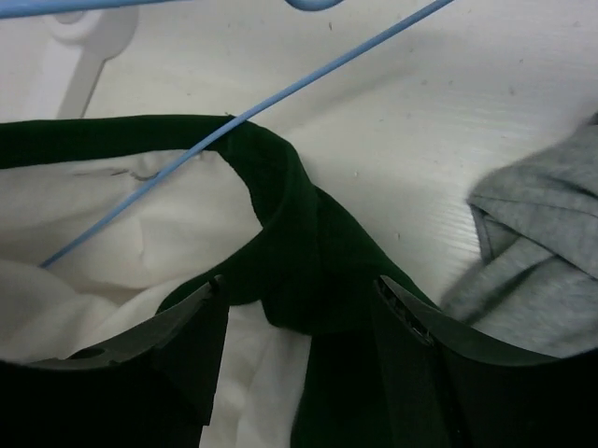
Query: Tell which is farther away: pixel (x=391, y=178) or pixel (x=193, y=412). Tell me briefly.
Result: Pixel (x=391, y=178) is the farther one.
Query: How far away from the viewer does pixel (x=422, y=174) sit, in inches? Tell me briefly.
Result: 7.8 inches, roughly.
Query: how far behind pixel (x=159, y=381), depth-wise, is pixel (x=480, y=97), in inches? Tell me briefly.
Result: Estimated 4.4 inches.
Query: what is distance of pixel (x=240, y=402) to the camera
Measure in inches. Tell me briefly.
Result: It's roughly 7.9 inches from the lens.
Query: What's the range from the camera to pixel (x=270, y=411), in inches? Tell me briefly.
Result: Pixel (x=270, y=411) sits about 7.4 inches away.
